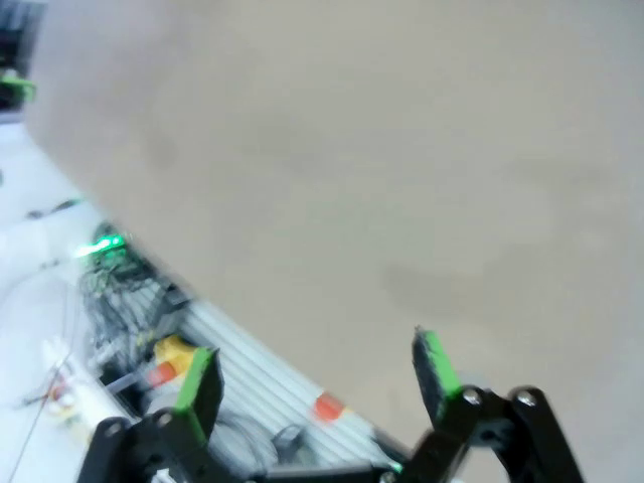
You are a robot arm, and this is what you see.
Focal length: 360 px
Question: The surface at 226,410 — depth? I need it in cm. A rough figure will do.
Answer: That's 66 cm.

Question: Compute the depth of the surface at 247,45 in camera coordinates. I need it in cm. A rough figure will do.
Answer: Its depth is about 30 cm.

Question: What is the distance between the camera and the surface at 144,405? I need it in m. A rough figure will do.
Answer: It's roughly 0.76 m from the lens.

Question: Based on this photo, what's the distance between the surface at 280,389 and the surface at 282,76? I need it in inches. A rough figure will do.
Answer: Roughly 19 in.

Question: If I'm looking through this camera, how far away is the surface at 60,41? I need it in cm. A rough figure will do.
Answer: Roughly 43 cm.

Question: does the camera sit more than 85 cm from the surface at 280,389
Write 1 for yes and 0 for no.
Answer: 0

